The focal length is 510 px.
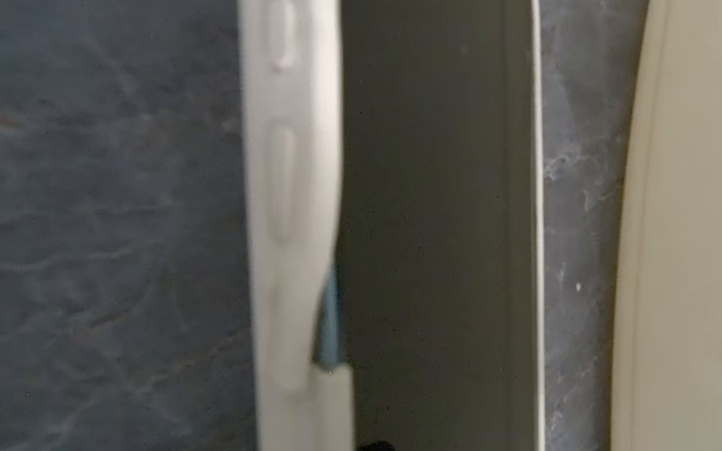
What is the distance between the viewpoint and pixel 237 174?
0.293 ft

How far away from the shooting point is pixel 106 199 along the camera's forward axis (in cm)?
8.2

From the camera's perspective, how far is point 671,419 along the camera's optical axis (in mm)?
110

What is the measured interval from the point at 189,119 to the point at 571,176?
9.3 cm

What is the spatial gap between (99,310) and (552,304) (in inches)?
3.86

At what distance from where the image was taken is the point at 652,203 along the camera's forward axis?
0.399 feet

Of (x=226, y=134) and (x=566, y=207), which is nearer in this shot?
(x=226, y=134)

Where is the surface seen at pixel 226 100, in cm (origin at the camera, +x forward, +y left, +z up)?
(8.9, 2.0, 1.8)

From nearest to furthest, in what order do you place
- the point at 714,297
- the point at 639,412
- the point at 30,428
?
the point at 30,428
the point at 714,297
the point at 639,412

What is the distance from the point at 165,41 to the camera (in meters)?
0.085

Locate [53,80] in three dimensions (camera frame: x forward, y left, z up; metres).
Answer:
(0.079, 0.038, 0.018)

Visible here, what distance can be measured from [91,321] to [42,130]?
25 millimetres

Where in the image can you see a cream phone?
(438, 172)

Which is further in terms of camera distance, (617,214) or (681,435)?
(617,214)

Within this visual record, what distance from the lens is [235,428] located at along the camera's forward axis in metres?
0.090

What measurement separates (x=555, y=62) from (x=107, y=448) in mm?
119

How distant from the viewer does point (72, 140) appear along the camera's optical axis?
80 mm

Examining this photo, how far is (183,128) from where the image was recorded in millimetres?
86
